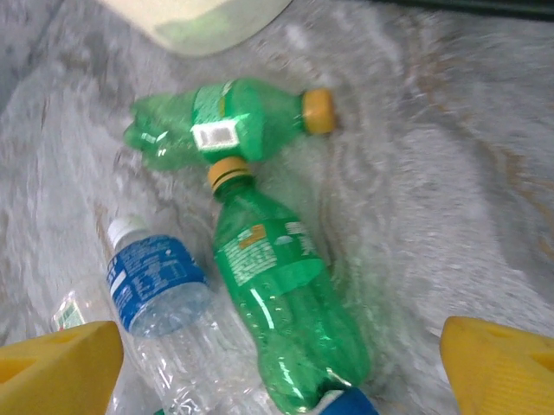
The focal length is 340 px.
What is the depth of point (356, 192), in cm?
23.2
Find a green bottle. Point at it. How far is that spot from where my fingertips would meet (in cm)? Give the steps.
Where the fingertips would meet: pixel (281, 335), depth ≈ 9.3 cm
Green bottle: pixel (312, 352), depth ≈ 16.9 cm
Ahead = object depth − fingertip depth = 16.9 − 9.3 = 7.6 cm
Right of the fingertips ≈ 1.6 cm
Down from the fingertips ≈ 3.7 cm
Total distance = √(ahead² + right² + down²) = √(7.6² + 1.6² + 3.7²) = 8.6 cm
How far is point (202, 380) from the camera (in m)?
0.25
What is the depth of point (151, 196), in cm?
32.2
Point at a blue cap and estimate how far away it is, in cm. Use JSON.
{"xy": [352, 402], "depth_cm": 16.8}
